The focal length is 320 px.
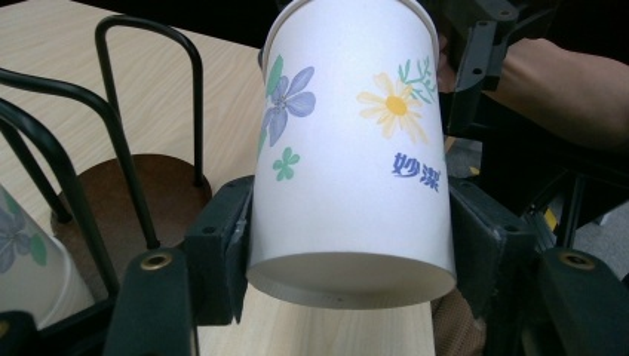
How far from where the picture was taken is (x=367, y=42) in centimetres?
7.9

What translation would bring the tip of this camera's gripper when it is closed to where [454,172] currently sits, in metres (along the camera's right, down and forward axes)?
(0.646, -0.033, 1.394)

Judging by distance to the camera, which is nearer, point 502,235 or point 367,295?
point 502,235

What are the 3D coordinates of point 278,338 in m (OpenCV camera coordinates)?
(-0.023, 0.100, 0.200)

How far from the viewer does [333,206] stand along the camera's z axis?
0.066 meters

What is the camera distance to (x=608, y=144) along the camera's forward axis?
32.0cm

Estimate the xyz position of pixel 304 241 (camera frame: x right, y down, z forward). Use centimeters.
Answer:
(-0.2, 1.3, 6.5)

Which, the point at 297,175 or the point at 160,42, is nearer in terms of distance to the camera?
the point at 297,175

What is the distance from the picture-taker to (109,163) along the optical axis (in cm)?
26.0

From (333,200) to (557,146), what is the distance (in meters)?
0.385

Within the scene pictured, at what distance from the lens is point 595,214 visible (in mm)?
1346

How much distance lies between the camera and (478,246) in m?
0.072

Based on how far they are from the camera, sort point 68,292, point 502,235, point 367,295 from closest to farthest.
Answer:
1. point 502,235
2. point 367,295
3. point 68,292

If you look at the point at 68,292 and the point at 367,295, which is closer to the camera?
the point at 367,295

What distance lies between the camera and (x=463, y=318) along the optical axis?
0.298 meters

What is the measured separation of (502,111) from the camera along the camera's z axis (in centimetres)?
38.2

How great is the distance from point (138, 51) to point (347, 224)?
47.6cm

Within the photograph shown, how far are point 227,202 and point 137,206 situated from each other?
0.132 metres

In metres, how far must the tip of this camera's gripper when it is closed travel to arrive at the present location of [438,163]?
0.042

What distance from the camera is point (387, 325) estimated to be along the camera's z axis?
0.717 ft

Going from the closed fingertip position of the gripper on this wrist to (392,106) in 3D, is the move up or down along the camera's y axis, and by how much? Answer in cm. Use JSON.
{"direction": "up", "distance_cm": 2.4}

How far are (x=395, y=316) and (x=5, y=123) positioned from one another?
25.5 cm

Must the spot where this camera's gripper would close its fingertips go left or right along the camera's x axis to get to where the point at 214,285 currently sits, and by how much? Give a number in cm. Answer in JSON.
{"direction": "left", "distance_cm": 3.1}

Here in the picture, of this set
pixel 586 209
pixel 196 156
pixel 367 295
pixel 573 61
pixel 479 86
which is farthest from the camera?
pixel 586 209

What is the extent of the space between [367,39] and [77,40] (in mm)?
495

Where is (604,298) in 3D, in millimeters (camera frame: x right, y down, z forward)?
(47, 20, 52)

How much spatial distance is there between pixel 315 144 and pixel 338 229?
20 millimetres
